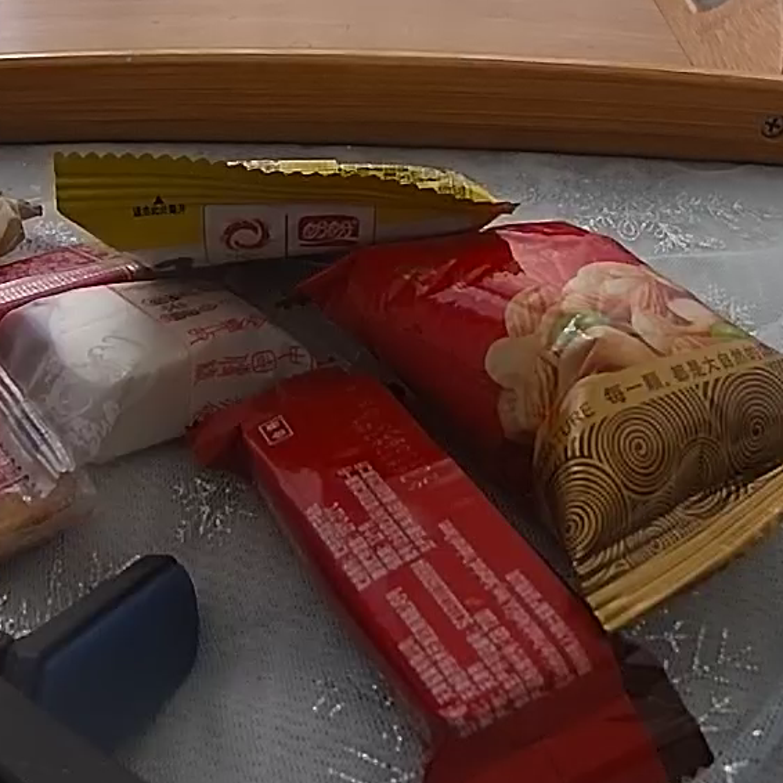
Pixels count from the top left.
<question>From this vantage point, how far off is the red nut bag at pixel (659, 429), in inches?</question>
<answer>5.5 in.</answer>
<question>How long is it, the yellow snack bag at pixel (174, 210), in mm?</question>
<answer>74 mm.</answer>
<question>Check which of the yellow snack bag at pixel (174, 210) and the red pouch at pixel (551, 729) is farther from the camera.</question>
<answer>The yellow snack bag.</answer>
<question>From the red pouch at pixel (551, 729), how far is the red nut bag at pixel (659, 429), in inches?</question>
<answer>1.7 in.</answer>
